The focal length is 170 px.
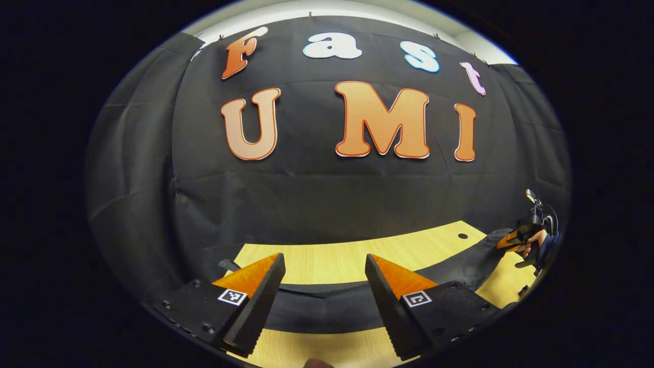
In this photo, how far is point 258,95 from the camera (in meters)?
0.552

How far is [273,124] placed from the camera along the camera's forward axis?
1.953 feet

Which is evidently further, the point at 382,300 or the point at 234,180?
the point at 234,180

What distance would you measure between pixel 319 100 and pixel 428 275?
844mm

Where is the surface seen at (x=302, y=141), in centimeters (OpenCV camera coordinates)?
(-9.2, -19.9, 61.0)

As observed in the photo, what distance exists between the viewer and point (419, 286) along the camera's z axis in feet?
0.260

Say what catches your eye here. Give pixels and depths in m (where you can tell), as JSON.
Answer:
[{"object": "wooden tabletop", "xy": [357, 253], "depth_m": 0.644}, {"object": "dark jeans", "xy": [327, 311]}]

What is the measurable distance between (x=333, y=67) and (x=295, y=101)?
24.3cm

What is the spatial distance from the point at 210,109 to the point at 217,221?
655mm

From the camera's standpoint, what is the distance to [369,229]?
735mm

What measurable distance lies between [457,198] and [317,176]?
2.631ft

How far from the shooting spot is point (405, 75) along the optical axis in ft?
1.681

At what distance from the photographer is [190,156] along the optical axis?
59.2 cm

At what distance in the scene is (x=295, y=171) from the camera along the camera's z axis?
0.646m

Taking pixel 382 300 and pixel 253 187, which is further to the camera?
pixel 253 187

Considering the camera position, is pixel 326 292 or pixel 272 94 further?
pixel 272 94

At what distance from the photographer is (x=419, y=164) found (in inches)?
25.30

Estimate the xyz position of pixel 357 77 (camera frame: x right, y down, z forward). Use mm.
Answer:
(128, -512, 523)
